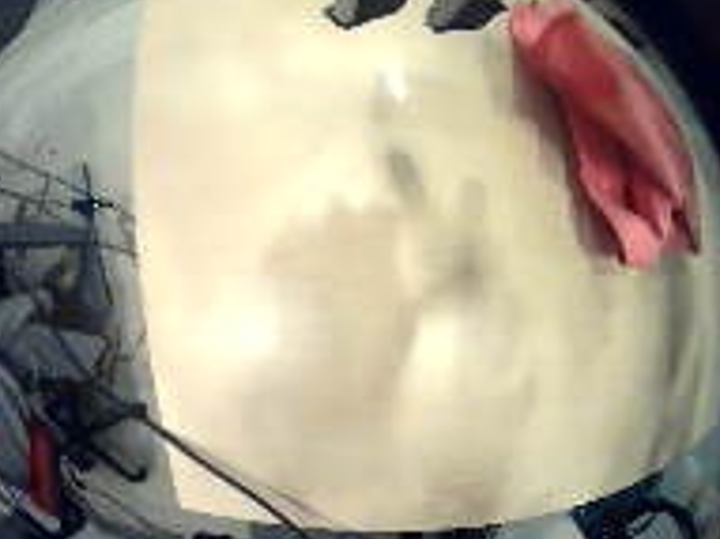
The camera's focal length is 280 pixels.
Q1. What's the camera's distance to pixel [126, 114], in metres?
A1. Pixel [126, 114] has a depth from the camera of 0.871 m.

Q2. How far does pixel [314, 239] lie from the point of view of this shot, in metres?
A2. The estimated depth of pixel [314, 239] from the camera is 0.191 m.

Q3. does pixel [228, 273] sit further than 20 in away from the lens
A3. No.

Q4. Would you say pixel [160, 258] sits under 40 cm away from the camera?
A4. Yes.

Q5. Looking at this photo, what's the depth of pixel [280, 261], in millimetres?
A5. In camera coordinates, pixel [280, 261] has a depth of 187 mm.

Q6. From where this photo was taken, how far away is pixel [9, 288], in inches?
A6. Along the camera's viewing axis, pixel [9, 288] is 26.2 in out.

